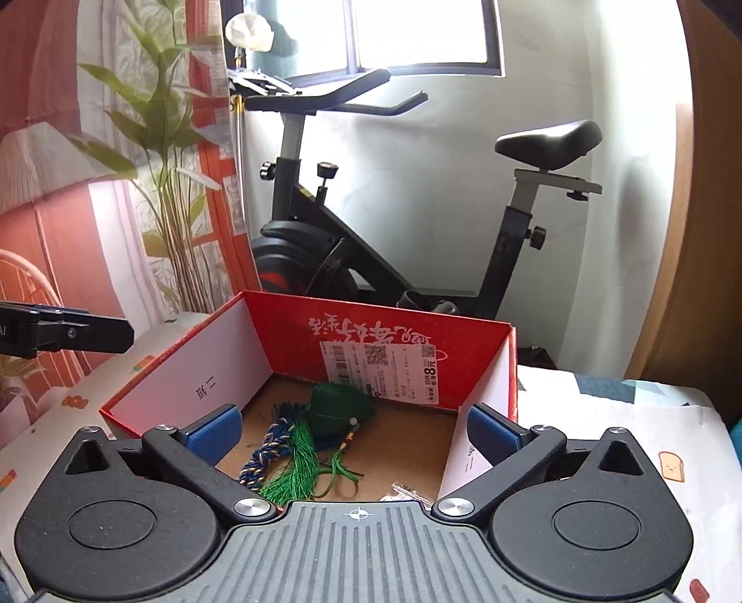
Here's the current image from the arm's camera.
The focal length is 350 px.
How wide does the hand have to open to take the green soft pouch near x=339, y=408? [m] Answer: 0.069 m.
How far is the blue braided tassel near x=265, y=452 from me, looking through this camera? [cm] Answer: 31.6 cm.
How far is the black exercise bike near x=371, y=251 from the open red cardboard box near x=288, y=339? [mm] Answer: 512 mm.
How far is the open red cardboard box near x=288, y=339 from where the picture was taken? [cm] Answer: 39.4 cm.
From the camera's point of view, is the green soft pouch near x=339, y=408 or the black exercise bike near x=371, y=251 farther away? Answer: The black exercise bike.
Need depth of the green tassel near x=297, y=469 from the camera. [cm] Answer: 30.6 cm.
